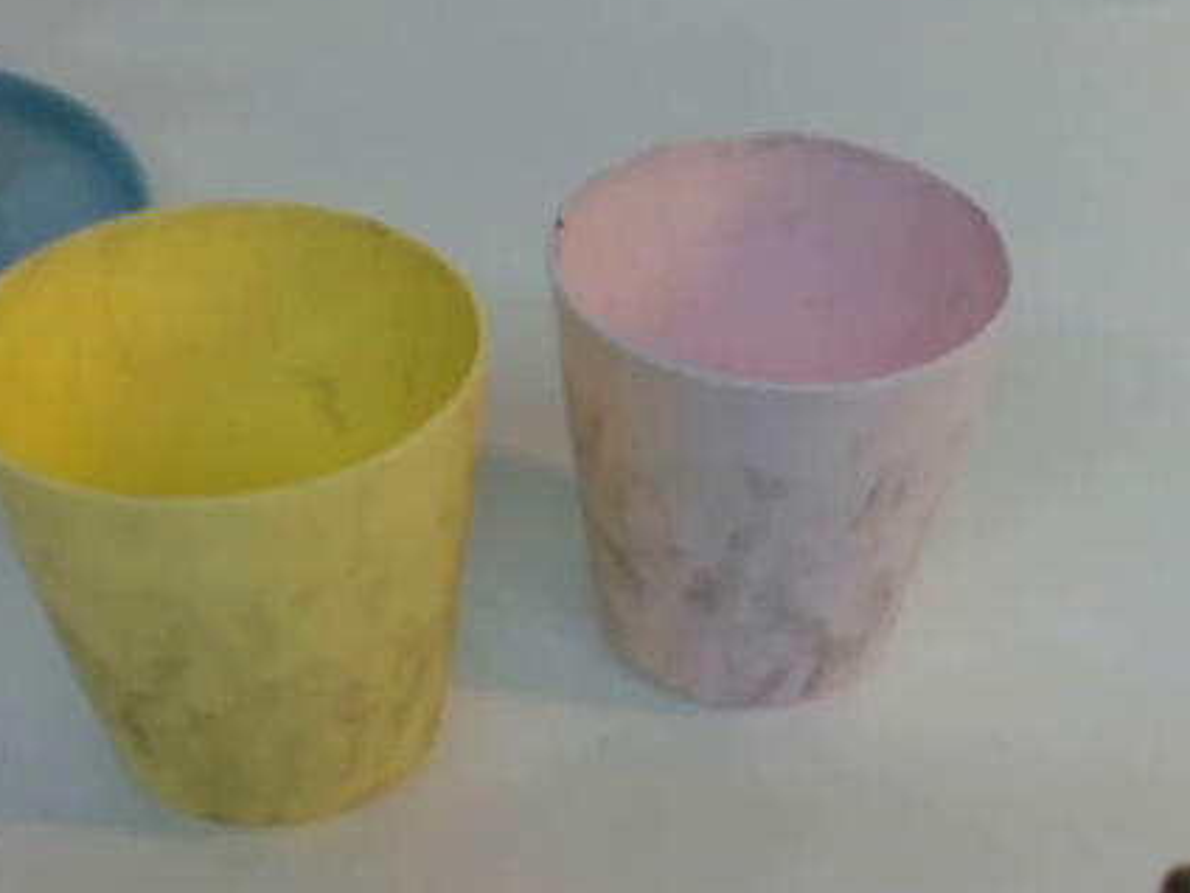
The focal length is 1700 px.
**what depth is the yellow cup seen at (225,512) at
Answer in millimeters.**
225 mm

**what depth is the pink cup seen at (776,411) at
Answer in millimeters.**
252 mm

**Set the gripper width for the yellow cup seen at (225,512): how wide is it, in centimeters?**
6.9 cm

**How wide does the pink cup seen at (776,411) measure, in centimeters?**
6.7 cm

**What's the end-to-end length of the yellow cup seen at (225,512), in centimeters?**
10.2 cm

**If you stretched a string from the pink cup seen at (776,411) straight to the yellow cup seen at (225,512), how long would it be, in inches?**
3.1 in

